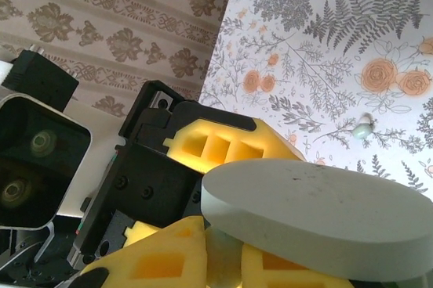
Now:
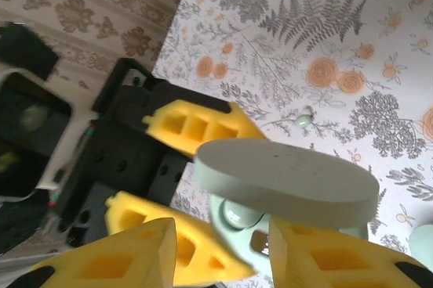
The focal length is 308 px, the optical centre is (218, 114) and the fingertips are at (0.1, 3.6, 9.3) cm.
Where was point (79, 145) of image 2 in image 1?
[105, 172]
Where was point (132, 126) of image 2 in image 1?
[153, 150]
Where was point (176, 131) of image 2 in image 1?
[196, 153]
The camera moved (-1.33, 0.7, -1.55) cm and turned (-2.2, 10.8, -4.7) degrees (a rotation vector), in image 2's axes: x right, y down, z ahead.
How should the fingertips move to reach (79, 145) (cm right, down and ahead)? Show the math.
Match in image 1: (105, 172)
Lens distortion: small
With the camera's turn undone = (105, 172) rotated by (2.2, -10.8, 4.7) degrees = (30, 152)
Disparity in x = 30 - 79 = -49 px
Pixels from centre = 30 - 218 = -188 px
Depth = (focal length * move right - pixels from centre * move ahead) / disparity = (308 * (-1.33) - (-188) * (-1.55)) / (-49) = (-409.64 - 291.4) / (-49) = -701.04 / (-49) = 14.3 cm
Right of the camera = (x - centre x) * depth / focal length = (79 - 218) * 14.3 / 308 = -6.5 cm
Down from the camera = (y - centre y) * depth / focal length = (145 - 114) * 14.3 / 308 = 1.4 cm
Offset = (right, down, depth) - fingertips = (-6.5, 1.4, 14.3) - (0.1, 3.6, 9.3) = (-6.6, -2.2, 5.0) cm
Between the fingers? no
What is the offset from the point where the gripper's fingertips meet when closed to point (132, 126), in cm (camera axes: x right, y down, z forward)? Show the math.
Match in image 1: (153, 150)
Lens distortion: small
With the camera's turn undone = (153, 150) rotated by (2.2, -10.8, 4.7) degrees = (87, 132)
Disparity in x = 87 - 132 = -45 px
Pixels from centre = 87 - 218 = -131 px
Depth = (focal length * move right - pixels from centre * move ahead) / disparity = (308 * (-1.33) - (-131) * (-1.55)) / (-45) = (-409.64 - 203.05) / (-45) = -612.69 / (-45) = 13.6 cm
Right of the camera = (x - centre x) * depth / focal length = (132 - 218) * 13.6 / 308 = -3.8 cm
Down from the camera = (y - centre y) * depth / focal length = (126 - 114) * 13.6 / 308 = 0.5 cm
Offset = (right, down, depth) - fingertips = (-3.8, 0.5, 13.6) - (0.1, 3.6, 9.3) = (-3.9, -3.1, 4.3) cm
Between the fingers? no
